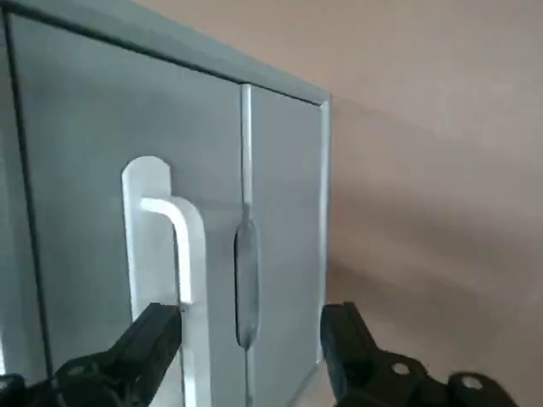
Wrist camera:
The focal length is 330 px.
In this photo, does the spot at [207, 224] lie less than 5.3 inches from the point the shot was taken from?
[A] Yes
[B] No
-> B
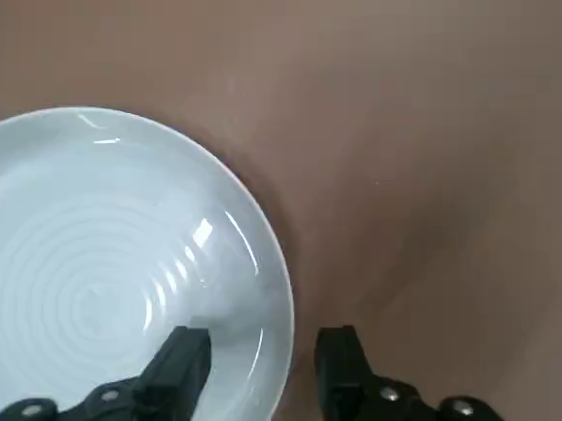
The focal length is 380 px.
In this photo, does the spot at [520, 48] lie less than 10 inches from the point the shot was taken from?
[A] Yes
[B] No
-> A
